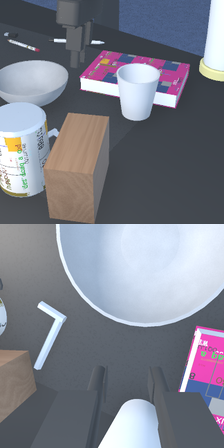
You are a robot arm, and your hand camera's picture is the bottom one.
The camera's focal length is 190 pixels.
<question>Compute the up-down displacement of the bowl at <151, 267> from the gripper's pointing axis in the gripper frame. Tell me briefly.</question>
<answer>Around 6.6 centimeters up, I think.</answer>
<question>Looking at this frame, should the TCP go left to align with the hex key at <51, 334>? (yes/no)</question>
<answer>Yes.</answer>
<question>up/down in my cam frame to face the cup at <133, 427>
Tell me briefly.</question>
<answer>The answer is down.</answer>
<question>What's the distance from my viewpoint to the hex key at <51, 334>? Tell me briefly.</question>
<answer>Roughly 21.9 centimeters from the viewpoint.</answer>
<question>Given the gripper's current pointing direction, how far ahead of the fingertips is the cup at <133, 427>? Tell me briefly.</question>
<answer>Approximately 2.6 centimeters.</answer>
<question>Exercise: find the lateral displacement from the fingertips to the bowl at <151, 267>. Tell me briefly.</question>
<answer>From here, 2.3 centimeters to the right.</answer>
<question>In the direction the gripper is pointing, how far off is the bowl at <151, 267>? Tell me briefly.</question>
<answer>Approx. 8.4 centimeters.</answer>
